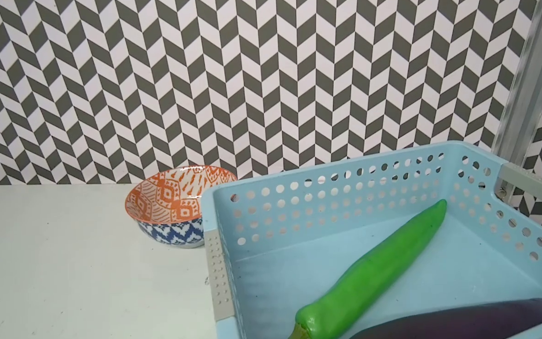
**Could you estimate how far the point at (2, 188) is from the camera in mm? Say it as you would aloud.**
Four hundred eighty-two millimetres.

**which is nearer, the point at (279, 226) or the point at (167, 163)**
The point at (279, 226).

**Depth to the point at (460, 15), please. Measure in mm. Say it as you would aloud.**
Three hundred ninety-six millimetres.

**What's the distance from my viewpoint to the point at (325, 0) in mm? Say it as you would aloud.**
Three hundred ninety-six millimetres.

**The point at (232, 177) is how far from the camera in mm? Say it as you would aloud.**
Four hundred twenty-eight millimetres.

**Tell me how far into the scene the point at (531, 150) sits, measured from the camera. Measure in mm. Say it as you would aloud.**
Four hundred nineteen millimetres.

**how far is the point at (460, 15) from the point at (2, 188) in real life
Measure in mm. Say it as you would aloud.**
Six hundred ninety-one millimetres.

